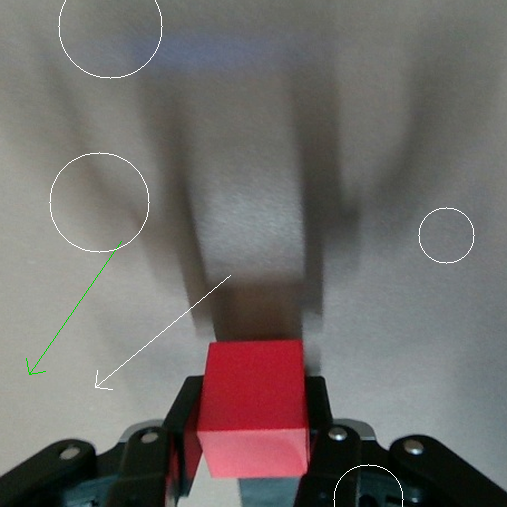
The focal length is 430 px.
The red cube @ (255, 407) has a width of 35 mm.
